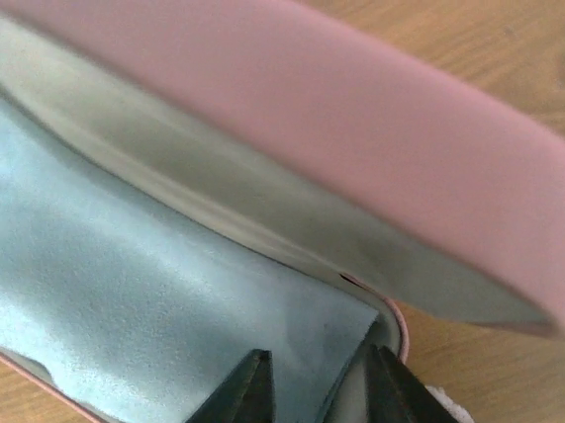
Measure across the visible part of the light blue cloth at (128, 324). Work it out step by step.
Actual span ≈ 5.6 cm
Opposite edges: (85, 402), (188, 219)
Apparent span = sqrt((188 - 85)^2 + (402 - 219)^2) = 210 px
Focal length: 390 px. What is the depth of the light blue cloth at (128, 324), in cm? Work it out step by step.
Distance from the camera = focal length * actual span / apparent span = 390 * 5.6 / 210 = 10.4 cm
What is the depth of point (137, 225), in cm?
11.0
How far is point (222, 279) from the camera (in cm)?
10.6
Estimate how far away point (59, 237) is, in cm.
11.3
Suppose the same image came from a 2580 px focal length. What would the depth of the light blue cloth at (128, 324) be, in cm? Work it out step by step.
Distance from the camera = focal length * actual span / apparent span = 2580 * 5.6 / 210 = 68.8 cm
